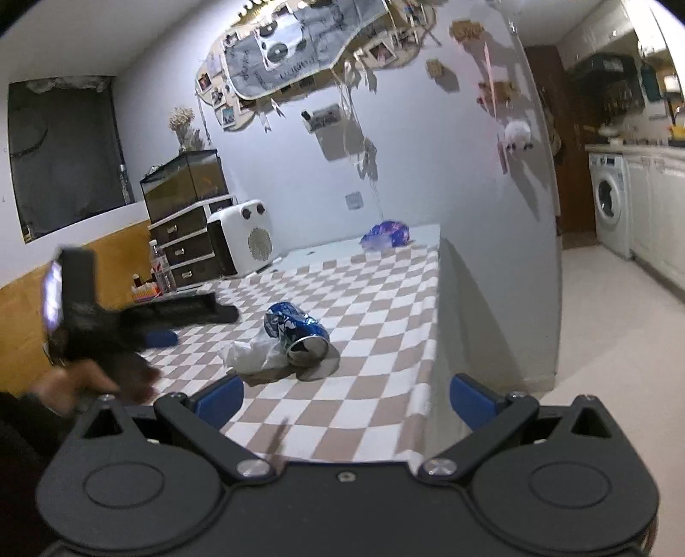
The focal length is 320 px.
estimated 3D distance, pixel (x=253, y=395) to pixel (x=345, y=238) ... 83.7 cm
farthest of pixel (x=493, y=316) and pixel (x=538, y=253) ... pixel (x=493, y=316)
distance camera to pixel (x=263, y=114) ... 100.7 cm
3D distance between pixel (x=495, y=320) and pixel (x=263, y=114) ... 114.4 cm
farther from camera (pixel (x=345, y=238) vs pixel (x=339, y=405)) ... pixel (x=345, y=238)
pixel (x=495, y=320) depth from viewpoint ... 108.2 cm
